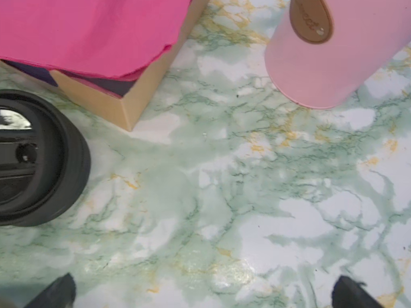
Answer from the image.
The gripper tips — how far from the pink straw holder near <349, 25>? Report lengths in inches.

Roughly 7.6 inches

